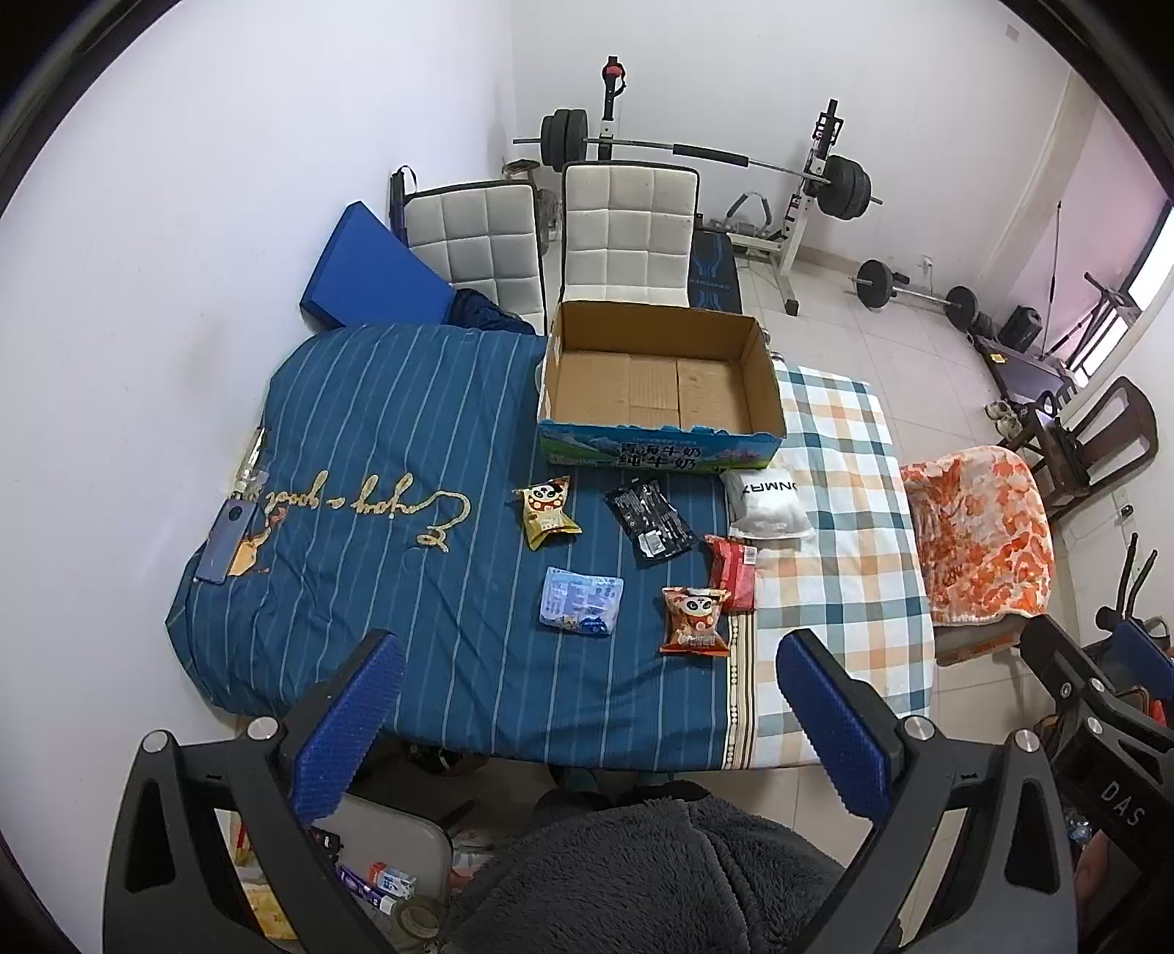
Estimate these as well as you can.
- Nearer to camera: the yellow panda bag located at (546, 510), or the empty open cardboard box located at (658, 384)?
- the yellow panda bag
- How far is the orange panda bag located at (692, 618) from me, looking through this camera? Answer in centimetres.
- 51 centimetres
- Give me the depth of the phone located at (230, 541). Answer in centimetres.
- 55 centimetres
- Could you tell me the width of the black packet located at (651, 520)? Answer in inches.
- 3 inches
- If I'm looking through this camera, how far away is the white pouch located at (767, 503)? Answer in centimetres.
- 58 centimetres
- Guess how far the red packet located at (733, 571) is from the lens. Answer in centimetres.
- 56 centimetres
